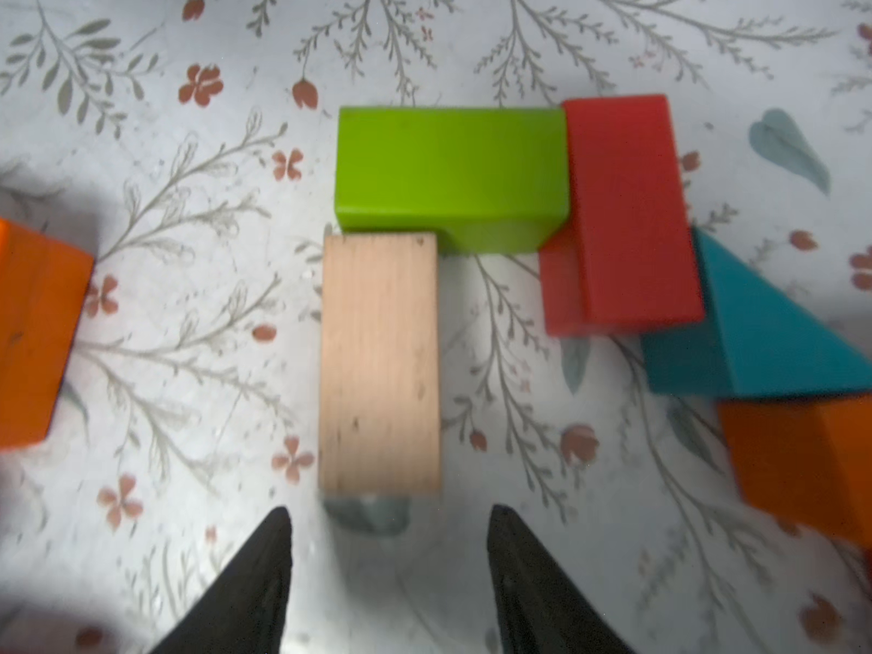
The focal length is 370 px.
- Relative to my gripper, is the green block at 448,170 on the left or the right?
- Right
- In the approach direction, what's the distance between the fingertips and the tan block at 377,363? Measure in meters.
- 0.012 m
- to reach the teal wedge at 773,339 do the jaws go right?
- Yes
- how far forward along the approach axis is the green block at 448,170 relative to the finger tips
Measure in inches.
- 1.5 in
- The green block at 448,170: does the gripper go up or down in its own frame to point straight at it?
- Up
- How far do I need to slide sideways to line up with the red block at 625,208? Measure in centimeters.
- Right 5.8 cm
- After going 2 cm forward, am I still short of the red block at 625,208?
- Yes
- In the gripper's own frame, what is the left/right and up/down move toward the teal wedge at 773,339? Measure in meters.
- Right 0.089 m; up 0.045 m
